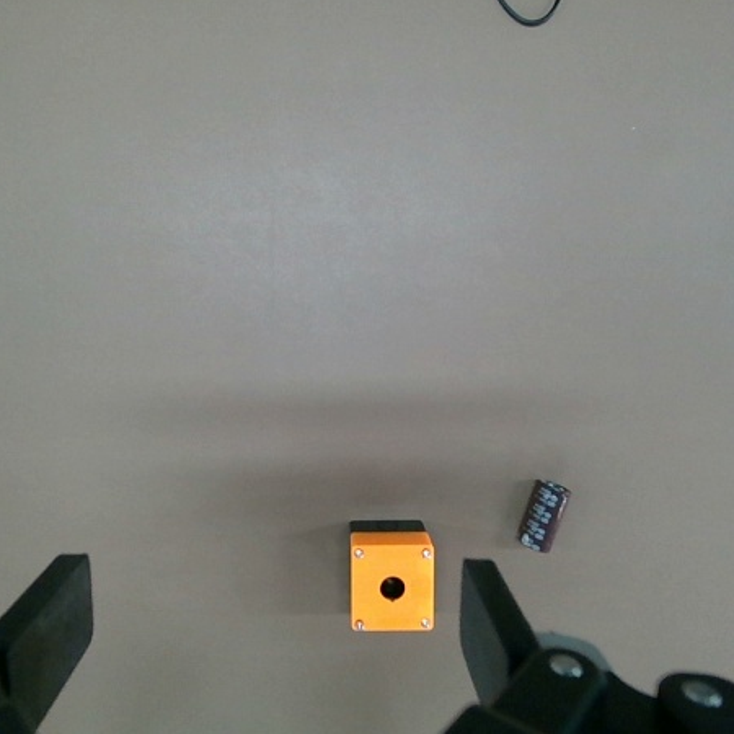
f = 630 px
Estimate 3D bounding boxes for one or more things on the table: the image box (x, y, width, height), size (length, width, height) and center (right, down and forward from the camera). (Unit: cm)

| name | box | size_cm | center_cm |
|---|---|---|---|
| orange box | [349, 520, 87, 111] | [8.3, 7.1, 6.4] | [2.0, 18.6, 58.9] |
| black cylindrical capacitor | [519, 480, 52, 73] | [6.2, 2.6, 3.2] | [16.3, 13.6, 60.7] |

